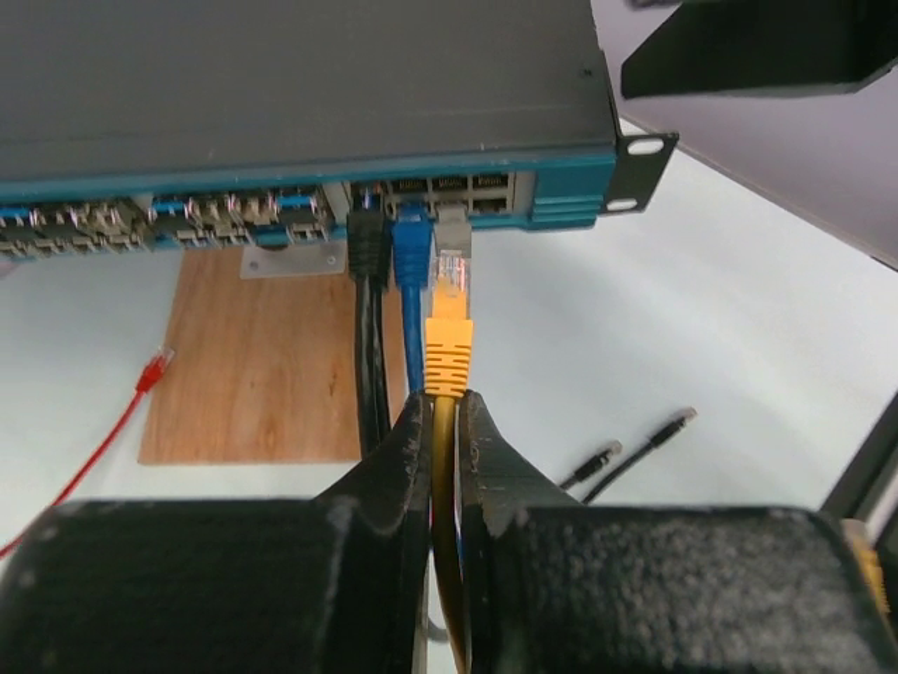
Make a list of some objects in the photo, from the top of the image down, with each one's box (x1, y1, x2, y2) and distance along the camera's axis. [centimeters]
- network switch: [0, 0, 676, 260], 18.7 cm
- metal bracket: [599, 132, 679, 215], 18.8 cm
- black ethernet cable: [347, 198, 390, 458], 18.3 cm
- blue ethernet cable: [393, 205, 432, 392], 19.3 cm
- metal bracket: [240, 242, 347, 279], 51.1 cm
- wooden board: [140, 249, 406, 465], 47.4 cm
- red ethernet cable: [0, 348, 174, 560], 47.3 cm

